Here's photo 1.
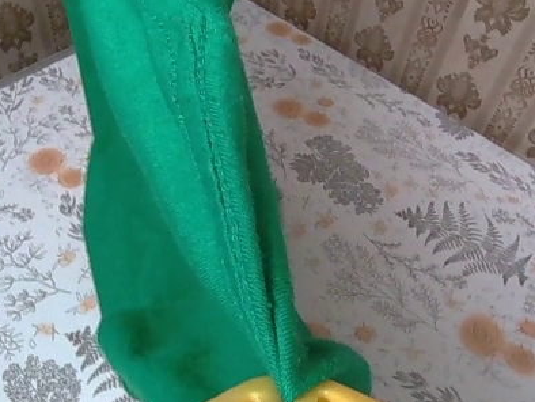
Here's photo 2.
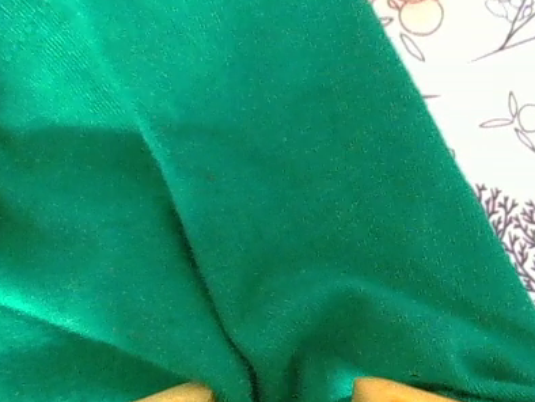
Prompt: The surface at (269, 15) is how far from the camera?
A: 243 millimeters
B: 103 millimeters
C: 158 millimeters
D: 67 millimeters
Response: B

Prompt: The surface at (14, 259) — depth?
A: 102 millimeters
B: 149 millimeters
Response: A

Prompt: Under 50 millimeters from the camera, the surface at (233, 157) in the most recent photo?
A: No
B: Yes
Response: A

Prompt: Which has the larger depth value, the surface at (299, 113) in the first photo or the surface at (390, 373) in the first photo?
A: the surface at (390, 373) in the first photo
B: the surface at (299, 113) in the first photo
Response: B

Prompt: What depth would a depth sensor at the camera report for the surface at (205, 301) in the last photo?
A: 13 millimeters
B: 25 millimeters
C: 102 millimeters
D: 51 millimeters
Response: C

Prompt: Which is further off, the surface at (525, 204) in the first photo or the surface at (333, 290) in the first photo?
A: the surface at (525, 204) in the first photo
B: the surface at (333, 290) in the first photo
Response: A

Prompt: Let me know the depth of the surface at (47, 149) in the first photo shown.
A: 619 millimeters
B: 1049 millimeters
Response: A

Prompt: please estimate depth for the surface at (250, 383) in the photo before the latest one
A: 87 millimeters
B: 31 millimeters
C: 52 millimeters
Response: A

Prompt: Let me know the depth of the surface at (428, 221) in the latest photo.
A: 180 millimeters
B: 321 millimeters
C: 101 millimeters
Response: C

